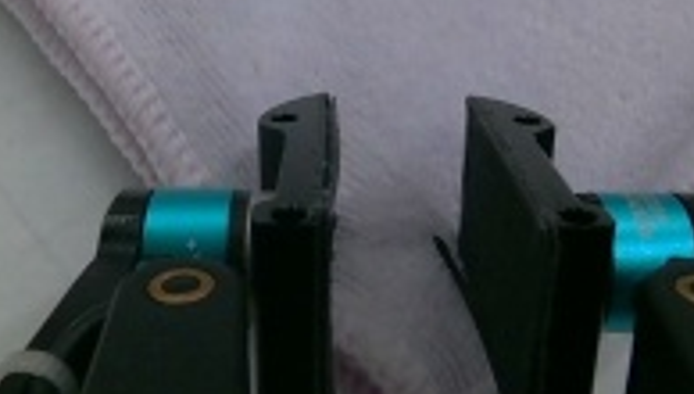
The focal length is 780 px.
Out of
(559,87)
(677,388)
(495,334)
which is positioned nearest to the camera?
(677,388)

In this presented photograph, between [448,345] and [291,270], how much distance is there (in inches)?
1.25

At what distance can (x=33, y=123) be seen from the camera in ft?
0.40

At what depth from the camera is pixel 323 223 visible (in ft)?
0.24

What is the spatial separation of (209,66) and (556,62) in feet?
0.22

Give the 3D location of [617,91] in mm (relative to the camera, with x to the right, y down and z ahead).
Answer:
(50, -20, 144)

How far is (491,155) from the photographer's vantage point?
0.301 feet

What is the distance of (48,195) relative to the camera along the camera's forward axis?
116 millimetres

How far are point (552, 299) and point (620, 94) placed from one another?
0.08m

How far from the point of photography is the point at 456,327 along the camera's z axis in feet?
0.33

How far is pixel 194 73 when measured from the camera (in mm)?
115

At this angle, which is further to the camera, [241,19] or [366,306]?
[241,19]

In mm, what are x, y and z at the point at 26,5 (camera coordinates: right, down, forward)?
(-49, -29, 115)

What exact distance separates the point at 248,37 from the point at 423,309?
5.4 cm

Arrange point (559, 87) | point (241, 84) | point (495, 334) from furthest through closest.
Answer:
point (559, 87) > point (241, 84) > point (495, 334)

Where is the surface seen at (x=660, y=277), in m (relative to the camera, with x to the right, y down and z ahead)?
(0.029, 0.007, 0.073)

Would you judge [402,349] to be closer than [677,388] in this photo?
No

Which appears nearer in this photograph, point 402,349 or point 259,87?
point 402,349

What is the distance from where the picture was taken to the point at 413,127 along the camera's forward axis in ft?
0.41

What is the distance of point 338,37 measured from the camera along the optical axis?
0.13 meters

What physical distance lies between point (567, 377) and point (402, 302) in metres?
0.03

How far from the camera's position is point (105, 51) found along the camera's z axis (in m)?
0.10

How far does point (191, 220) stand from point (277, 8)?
6.3 centimetres
